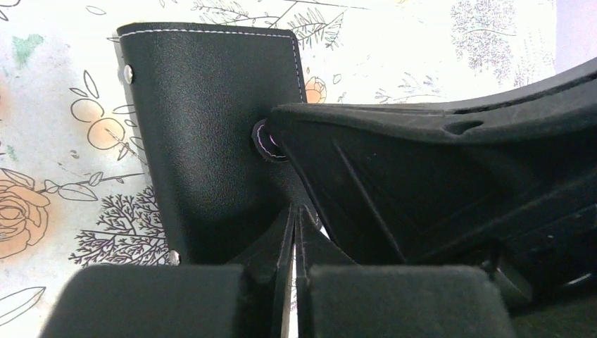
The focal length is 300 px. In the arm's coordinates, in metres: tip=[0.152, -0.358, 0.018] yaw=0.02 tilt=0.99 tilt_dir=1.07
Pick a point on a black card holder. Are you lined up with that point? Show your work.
Black card holder: at (216, 73)
Where the gripper would land if it went straight down: (295, 210)
Error right in the image ≈ -0.041 m
Error up in the image ≈ 0.059 m
Image right, in the arm's axes = (cos(yaw), sin(yaw)) = (cos(0.02), sin(0.02)) = (1.000, 0.020)
Image up, in the arm's axes = (-sin(yaw), cos(yaw)) = (-0.020, 1.000)
Move = error right * image right + error up * image up = -0.041 * (1.000, 0.020) + 0.059 * (-0.020, 1.000) = (-0.042, 0.058) m
Target = tip + move = (0.152, -0.358) + (-0.042, 0.058) = (0.110, -0.300) m
Distance to move = sqrt((-0.042)^2 + 0.058^2) = 0.072 m
Lined up (within 0.02 m)? 0.072 >= 0.02, so no
